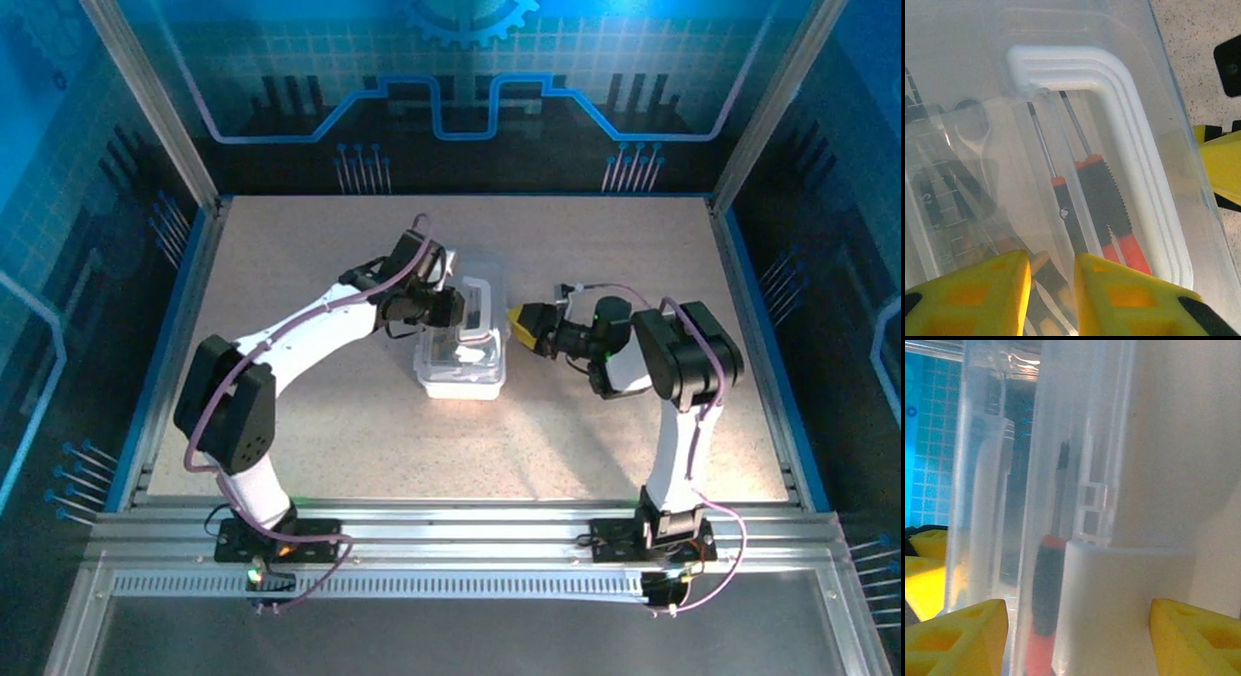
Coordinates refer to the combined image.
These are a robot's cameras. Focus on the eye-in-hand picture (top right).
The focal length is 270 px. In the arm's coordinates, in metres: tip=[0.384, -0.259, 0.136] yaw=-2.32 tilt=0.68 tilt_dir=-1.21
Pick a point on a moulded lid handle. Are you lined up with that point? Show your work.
Moulded lid handle: at (1129, 168)
Going straight down, the gripper lands at: (994, 230)
Offset right in the image ≈ 0.041 m
Offset up in the image ≈ 0.037 m
Image right, in the arm's axes = (cos(yaw), sin(yaw)) = (cos(-2.32), sin(-2.32)) = (-0.681, -0.732)
Image up, in the arm's axes = (-sin(yaw), cos(yaw)) = (0.732, -0.681)
Move = offset right · image right + offset up · image up = 0.041 · (-0.681, -0.732) + 0.037 · (0.732, -0.681) = (-0.001, -0.055) m
Target = tip + move = (0.384, -0.259) + (-0.001, -0.055) = (0.383, -0.314) m
Distance to move = √((-0.001)² + (-0.055)²) = 0.055 m
Lined up (within 0.02 m)? 0.055 ≥ 0.02, so no
